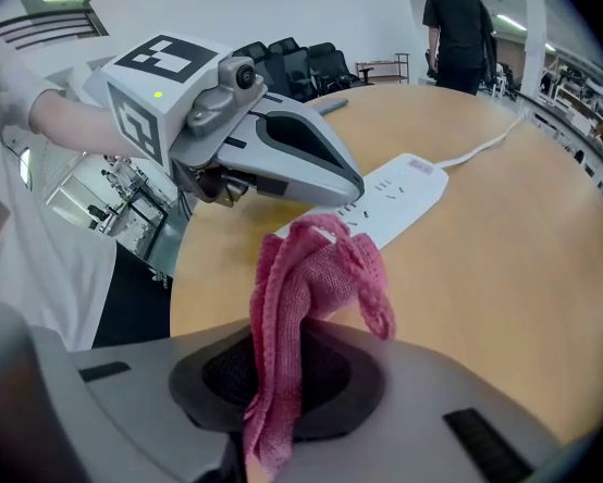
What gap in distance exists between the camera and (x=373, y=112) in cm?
28.9

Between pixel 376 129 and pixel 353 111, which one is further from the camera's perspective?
pixel 353 111

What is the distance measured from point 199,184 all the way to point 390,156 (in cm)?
23.6

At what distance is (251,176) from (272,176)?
22 mm

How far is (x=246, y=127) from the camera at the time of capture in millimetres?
96

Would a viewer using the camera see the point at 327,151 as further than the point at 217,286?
No

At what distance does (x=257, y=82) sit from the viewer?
0.311ft

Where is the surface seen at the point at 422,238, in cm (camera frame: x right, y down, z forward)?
(10.7, -0.1, 13.1)

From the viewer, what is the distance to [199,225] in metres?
0.23

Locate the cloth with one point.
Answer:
(310, 271)

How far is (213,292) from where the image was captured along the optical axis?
6.31 inches

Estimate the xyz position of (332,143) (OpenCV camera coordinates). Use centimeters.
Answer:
(2.6, -7.8, 11.9)

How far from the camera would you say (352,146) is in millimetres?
237

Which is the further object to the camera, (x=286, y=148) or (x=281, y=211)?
(x=281, y=211)

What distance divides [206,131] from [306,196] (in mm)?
81

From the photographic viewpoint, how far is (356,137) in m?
0.25

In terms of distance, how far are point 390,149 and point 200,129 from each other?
0.798 feet

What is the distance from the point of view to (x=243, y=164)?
9.3 cm
